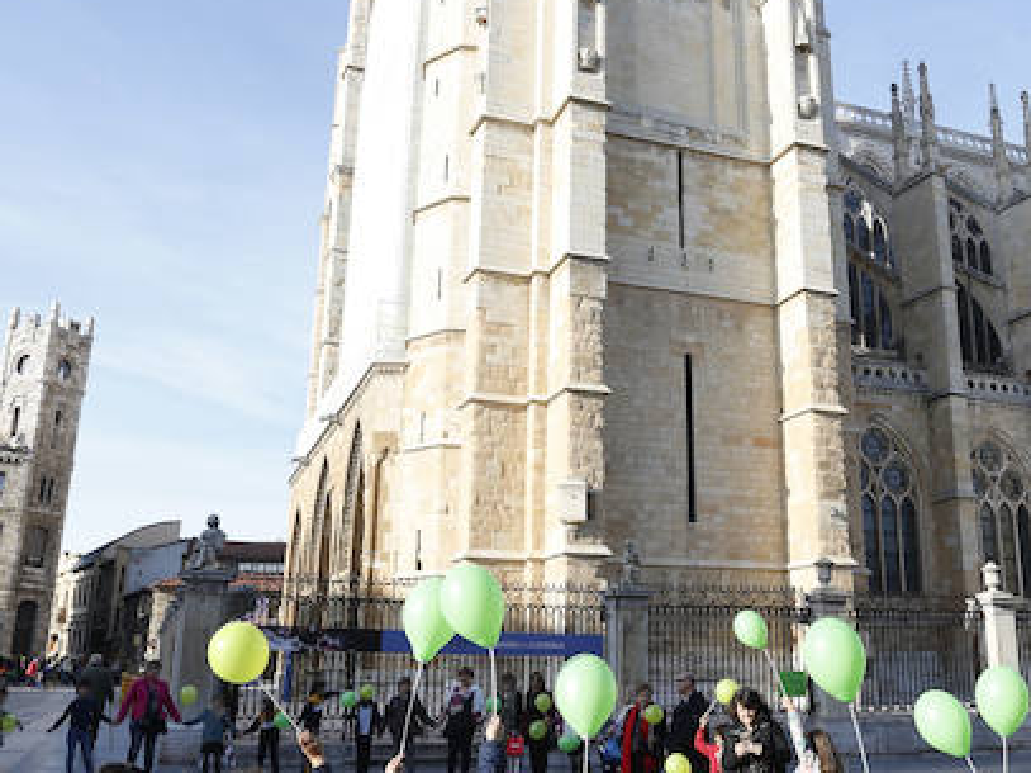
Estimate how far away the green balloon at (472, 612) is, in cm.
466.4
